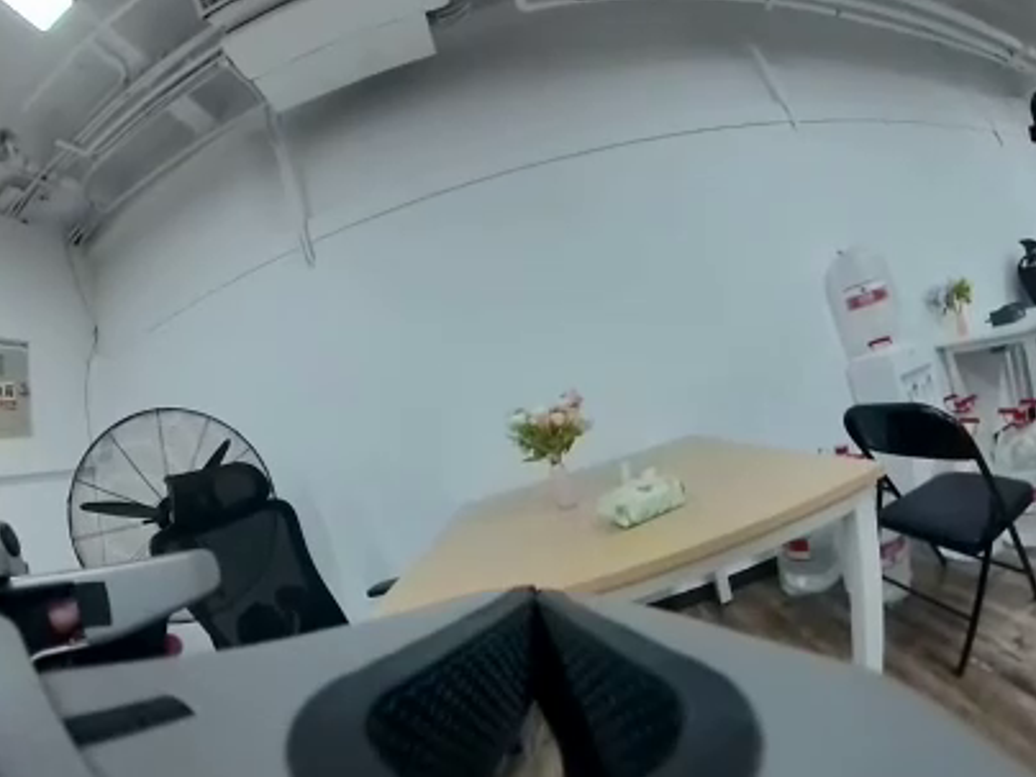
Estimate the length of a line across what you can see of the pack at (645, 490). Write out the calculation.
Actual size ~ 16.7 cm
Endpoints: (599, 511), (674, 479)
Size in pixels = sqrt((674 - 599)**2 + (511 - 479)**2) = 82 px
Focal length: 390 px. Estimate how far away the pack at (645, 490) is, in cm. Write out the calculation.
Depth = focal length * actual size / size in pixels = 390 * 16.7 / 82 = 79.4 cm
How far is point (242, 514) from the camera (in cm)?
100.1
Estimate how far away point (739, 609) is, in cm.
137.0
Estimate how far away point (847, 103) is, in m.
1.566
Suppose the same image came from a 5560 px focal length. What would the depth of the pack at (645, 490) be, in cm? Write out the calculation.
Depth = focal length * actual size / size in pixels = 5560 * 16.7 / 82 = 1132.3 cm
